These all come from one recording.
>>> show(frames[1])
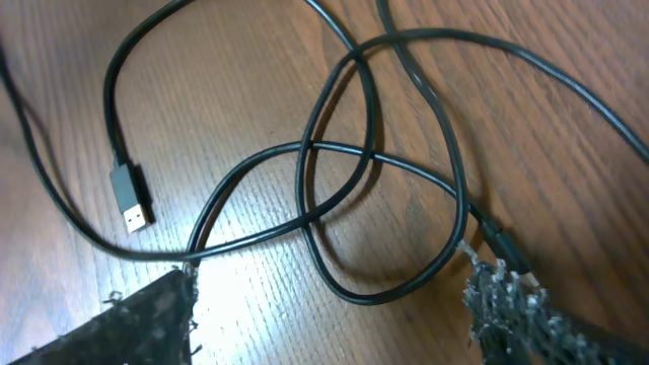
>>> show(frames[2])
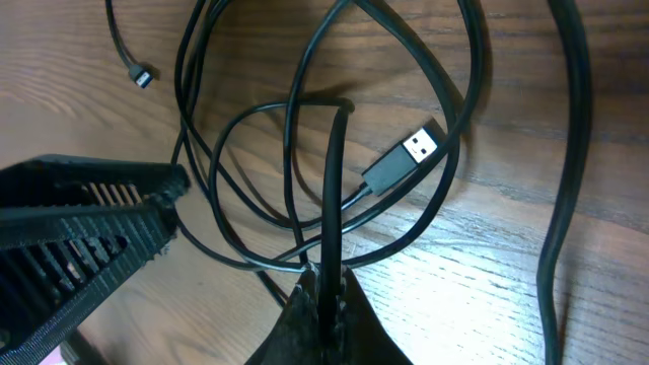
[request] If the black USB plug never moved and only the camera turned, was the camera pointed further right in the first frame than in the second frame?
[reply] yes
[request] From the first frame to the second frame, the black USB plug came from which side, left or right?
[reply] left
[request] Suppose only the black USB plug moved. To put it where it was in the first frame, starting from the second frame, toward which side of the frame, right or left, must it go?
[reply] left
